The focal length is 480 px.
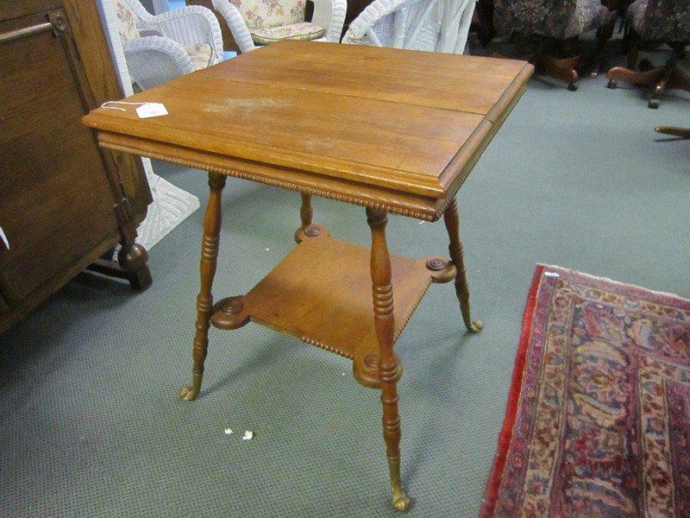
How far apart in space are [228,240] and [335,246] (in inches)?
24.6

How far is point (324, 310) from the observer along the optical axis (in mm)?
1107

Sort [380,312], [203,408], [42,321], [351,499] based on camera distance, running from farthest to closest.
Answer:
[42,321] → [203,408] → [351,499] → [380,312]

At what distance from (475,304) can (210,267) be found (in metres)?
0.84

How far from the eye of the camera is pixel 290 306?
111 cm

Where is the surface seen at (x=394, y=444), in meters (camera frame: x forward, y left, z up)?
(0.94, -0.10, -0.36)

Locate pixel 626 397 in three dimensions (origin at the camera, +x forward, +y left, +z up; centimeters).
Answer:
(117, -68, -33)

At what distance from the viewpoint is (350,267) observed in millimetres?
1264

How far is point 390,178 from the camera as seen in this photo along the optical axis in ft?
2.06

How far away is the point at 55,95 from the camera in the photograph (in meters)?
1.12

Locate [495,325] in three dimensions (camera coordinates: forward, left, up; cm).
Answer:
(141, -44, -19)

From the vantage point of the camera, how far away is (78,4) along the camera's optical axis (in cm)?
114

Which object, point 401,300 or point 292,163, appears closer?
point 292,163

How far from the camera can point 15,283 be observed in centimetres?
111

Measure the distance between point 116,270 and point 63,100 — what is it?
0.58 metres

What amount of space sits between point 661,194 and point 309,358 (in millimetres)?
1662

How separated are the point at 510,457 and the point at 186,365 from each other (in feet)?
2.77

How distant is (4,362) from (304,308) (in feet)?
2.95

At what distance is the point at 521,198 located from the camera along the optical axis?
80.2 inches

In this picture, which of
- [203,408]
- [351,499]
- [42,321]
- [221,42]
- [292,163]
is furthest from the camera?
[221,42]

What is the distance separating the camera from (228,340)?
1.39 meters

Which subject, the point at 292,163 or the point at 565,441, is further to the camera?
the point at 565,441
